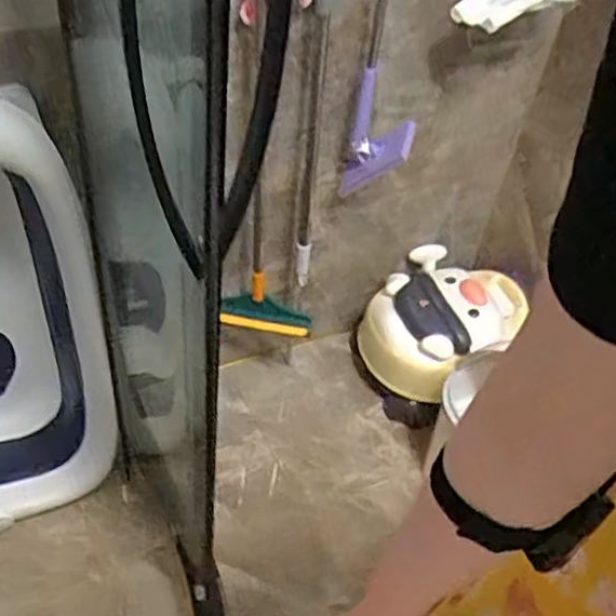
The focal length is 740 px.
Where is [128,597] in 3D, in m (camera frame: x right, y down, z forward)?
(-0.321, 0.516, 1.249)

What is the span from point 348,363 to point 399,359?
203 mm

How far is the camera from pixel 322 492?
57.43 inches

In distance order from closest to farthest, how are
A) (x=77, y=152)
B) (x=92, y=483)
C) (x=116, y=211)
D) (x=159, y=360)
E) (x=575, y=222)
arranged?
(x=575, y=222), (x=77, y=152), (x=116, y=211), (x=92, y=483), (x=159, y=360)

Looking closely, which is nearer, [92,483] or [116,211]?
[116,211]

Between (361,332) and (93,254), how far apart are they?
619 millimetres

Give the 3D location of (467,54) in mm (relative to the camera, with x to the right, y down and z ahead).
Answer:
(263, -420, 1379)

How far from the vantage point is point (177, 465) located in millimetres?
1453

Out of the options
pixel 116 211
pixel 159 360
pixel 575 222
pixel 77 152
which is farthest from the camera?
pixel 159 360

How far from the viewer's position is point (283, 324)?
1464 millimetres

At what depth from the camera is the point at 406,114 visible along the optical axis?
138.8 centimetres

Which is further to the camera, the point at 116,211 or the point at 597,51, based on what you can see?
the point at 597,51

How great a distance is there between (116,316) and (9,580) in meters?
0.533

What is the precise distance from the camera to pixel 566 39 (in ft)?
4.730

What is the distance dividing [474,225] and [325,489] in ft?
2.149

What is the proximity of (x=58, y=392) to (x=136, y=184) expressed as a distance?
1.594 ft

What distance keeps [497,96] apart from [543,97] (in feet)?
0.303

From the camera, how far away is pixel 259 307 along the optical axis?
4.825ft

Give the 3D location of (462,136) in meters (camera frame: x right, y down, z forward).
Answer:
(0.283, -0.313, 1.507)

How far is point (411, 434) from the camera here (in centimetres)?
158.0

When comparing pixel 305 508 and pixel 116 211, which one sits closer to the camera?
pixel 116 211

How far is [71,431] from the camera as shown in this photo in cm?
147.5

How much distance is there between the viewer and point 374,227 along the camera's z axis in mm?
1571
